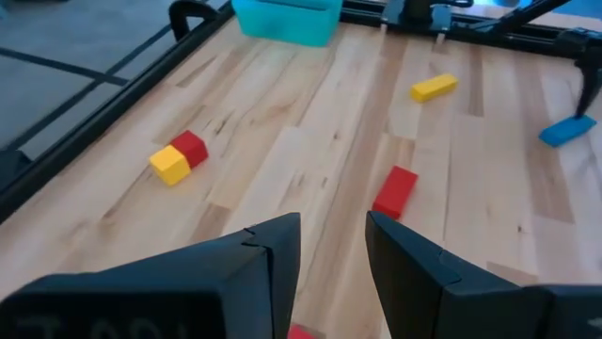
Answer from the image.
Please determine how far apart the surface at column 417, row 217 and the surface at column 519, row 124 are. Answer: 23.5 centimetres
Depth check: is the surface at column 437, row 140 in front of the surface at column 59, row 27 from the camera's point of view? Yes or no? Answer: Yes
Depth reading at the surface at column 466, row 54? Answer: 54.4 centimetres
How far is the surface at column 466, row 54 away from the surface at column 59, row 27? Answer: 305.0 centimetres
